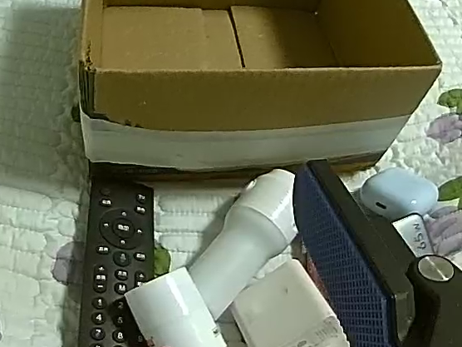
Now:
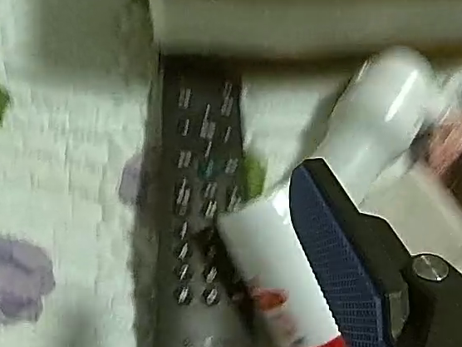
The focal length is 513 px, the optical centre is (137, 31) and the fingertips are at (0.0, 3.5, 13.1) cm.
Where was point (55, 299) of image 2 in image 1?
out of view
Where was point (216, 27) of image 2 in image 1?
[131, 152]
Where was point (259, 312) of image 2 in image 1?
out of view
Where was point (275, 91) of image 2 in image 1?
[182, 197]
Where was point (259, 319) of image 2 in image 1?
out of view
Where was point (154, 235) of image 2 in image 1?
[78, 305]
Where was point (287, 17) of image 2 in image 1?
[190, 144]
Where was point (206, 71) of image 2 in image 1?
[125, 181]
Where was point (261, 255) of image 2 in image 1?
[157, 320]
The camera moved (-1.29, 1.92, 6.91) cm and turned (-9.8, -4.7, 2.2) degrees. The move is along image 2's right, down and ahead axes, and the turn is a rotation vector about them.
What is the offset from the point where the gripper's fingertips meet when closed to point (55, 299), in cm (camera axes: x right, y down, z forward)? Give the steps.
Same point in image 1: out of view, so can't triangulate
Estimated depth ≈ 18.0 cm
Right of the camera ≈ -3.2 cm
Down from the camera ≈ 10.5 cm
From the fingertips = (right, down, depth) − fingertips = (-3.2, 10.5, 18.0) − (0.0, 3.5, 13.1) = (-3.2, 7.0, 4.9) cm
Would the fingertips close on that exact spot? no
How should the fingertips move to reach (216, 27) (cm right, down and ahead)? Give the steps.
Same point in image 1: (131, 152)
Lens distortion: small
Corrected for the turn = (131, 152) rotated by (9.8, 4.7, -2.2) degrees = (176, 62)
Disparity in x = 176 − 216 = -40 px
Pixels from centre = 176 − 137 = 39 px
Depth = (focal length × move right − pixels from centre × move ahead) ÷ disparity = (513 × (-1.29) − 39 × 6.91) ÷ (-40) = (-661.77 − 269.49) ÷ (-40) = -931.26 ÷ (-40) = 23.3 cm
Right of the camera = (x − centre x) × depth ÷ focal length = (216 − 137) × 23.3 ÷ 513 = 3.6 cm
Down from the camera = (y − centre y) × depth ÷ focal length = (27 − 31) × 23.3 ÷ 513 = -0.2 cm
From the fingertips = (right, down, depth) − fingertips = (3.6, -0.2, 23.3) − (0.0, 3.5, 13.1) = (3.6, -3.7, 10.2) cm
Would the fingertips close on that exact spot? no
